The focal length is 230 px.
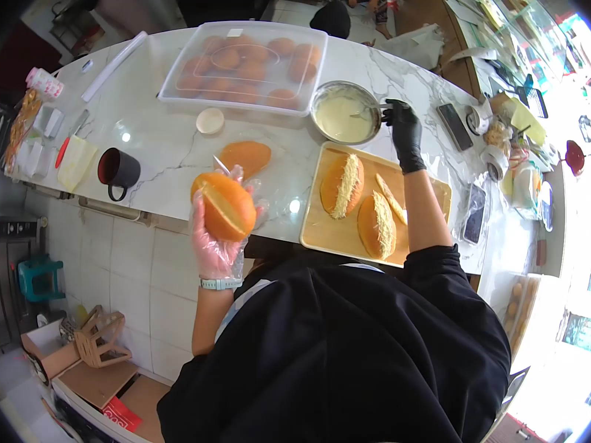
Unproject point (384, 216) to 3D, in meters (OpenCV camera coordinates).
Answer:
(0.183, -0.010, 0.442)

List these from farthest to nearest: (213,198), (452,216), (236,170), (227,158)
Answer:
(452,216)
(227,158)
(236,170)
(213,198)

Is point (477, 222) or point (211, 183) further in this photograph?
point (477, 222)

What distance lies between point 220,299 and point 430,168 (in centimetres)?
52.0

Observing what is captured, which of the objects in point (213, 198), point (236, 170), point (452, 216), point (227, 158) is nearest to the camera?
point (213, 198)

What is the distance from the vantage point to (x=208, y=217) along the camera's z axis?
0.325 meters

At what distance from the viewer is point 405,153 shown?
359 millimetres

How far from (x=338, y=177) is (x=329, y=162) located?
4.0 cm

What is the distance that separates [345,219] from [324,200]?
0.061m

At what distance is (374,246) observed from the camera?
450 millimetres

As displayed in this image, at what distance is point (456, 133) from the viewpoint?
0.491 metres

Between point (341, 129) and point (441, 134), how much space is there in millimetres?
308

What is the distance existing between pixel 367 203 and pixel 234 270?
0.293m

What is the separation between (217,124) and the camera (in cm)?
44.9

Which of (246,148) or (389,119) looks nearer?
(389,119)

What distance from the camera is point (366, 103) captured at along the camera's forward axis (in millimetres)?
450

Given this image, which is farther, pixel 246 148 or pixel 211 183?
pixel 246 148

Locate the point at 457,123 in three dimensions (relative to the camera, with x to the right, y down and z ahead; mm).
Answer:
(466, -289, 492)

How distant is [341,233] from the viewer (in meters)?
0.479

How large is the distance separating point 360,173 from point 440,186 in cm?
21.9

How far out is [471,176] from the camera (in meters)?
0.507

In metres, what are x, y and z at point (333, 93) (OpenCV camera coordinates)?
(0.088, -0.302, 0.469)

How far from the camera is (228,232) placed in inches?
13.06
